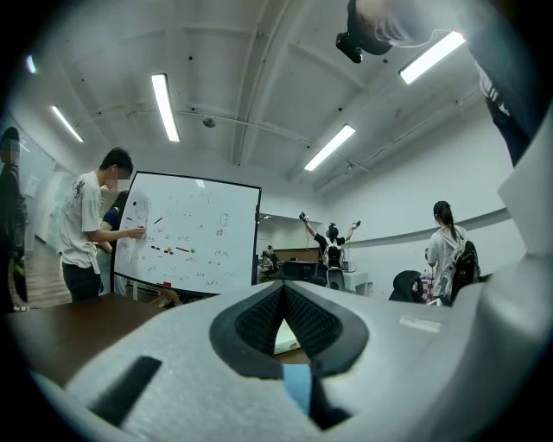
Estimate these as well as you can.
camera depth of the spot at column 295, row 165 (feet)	11
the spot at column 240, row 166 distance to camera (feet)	11
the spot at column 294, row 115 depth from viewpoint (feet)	6
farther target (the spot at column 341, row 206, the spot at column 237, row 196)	spot at column 341, row 206
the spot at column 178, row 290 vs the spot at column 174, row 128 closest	spot at column 178, row 290
